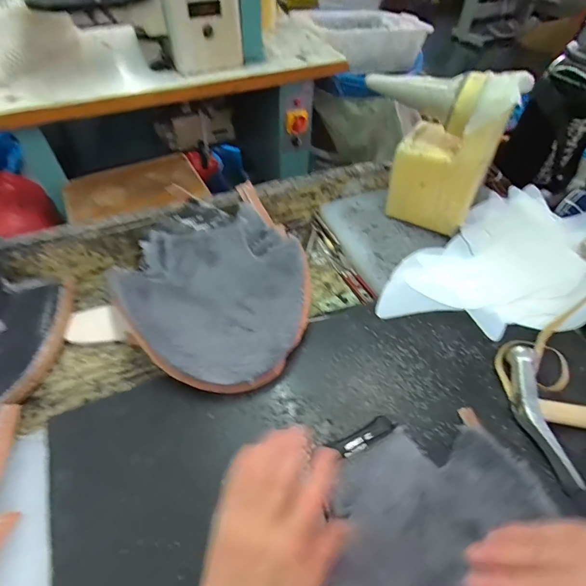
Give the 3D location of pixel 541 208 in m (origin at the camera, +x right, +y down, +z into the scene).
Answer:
(0.357, -0.121, 0.539)

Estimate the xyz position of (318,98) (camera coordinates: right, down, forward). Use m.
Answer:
(0.090, -0.681, 1.311)

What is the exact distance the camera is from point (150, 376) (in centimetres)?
45.0

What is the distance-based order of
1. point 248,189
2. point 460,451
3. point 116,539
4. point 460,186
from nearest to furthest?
1. point 116,539
2. point 460,451
3. point 460,186
4. point 248,189

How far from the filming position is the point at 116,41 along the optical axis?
1.21 meters

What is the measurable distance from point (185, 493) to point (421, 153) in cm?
48.6

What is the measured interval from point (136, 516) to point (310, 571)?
0.16 metres

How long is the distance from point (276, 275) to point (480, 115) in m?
0.31

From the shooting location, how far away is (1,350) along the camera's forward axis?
425mm

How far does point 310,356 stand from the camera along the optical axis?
0.43 m

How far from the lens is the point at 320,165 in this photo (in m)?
1.54

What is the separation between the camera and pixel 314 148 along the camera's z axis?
148.0cm

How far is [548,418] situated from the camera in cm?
37.4

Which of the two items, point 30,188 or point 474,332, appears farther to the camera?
point 30,188

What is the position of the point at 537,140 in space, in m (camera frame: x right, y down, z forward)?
(0.389, -0.242, 0.596)

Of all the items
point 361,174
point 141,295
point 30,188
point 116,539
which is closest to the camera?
point 116,539

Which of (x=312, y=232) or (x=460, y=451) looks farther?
(x=312, y=232)

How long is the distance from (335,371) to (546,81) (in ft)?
1.82

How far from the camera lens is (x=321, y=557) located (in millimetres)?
270

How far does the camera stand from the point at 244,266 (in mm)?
471

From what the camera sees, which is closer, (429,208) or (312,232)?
(429,208)

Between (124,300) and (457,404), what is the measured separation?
1.251 ft

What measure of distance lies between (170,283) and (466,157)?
403 millimetres
